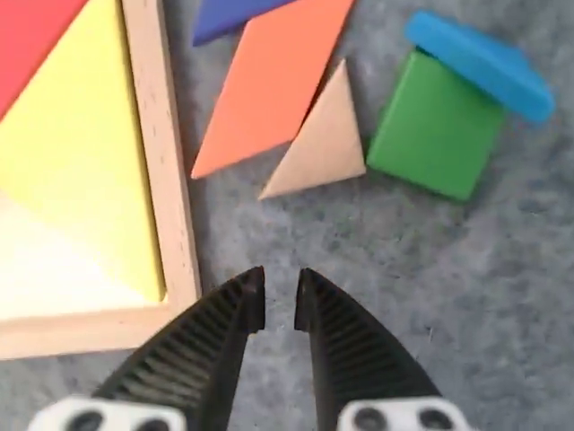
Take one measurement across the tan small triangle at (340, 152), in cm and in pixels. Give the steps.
Physical size ≈ 2.3 cm
Endpoints: (300, 128), (365, 167)
Size in the image = √((365 − 300)² + (167 − 128)²) = 76 px
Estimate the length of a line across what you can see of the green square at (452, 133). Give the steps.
Physical size ≈ 3.5 cm
Endpoints: (387, 106), (491, 149)
Size in the image = √((491 − 387)² + (149 − 106)²) = 113 px
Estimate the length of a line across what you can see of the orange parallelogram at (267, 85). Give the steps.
Physical size ≈ 2.5 cm
Endpoints: (230, 70), (308, 103)
Size in the image = √((308 − 230)² + (103 − 70)²) = 85 px
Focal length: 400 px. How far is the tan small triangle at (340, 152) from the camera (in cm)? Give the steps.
Distance from the camera = focal length × physical size ÷ size in the image = 400 × 2.3 ÷ 76 = 12.1 cm
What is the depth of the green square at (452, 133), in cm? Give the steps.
Distance from the camera = focal length × physical size ÷ size in the image = 400 × 3.5 ÷ 113 = 12.4 cm
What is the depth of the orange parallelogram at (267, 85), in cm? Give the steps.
Distance from the camera = focal length × physical size ÷ size in the image = 400 × 2.5 ÷ 85 = 11.8 cm
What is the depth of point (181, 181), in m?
0.125
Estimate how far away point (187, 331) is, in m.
0.095
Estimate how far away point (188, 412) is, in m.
0.075
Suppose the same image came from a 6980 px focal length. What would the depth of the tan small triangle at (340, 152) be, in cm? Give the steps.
Distance from the camera = focal length × physical size ÷ size in the image = 6980 × 2.3 ÷ 76 = 211.2 cm
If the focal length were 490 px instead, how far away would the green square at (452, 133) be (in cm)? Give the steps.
Distance from the camera = focal length × physical size ÷ size in the image = 490 × 3.5 ÷ 113 = 15.2 cm
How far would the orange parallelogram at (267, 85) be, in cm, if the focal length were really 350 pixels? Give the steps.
Distance from the camera = focal length × physical size ÷ size in the image = 350 × 2.5 ÷ 85 = 10.3 cm
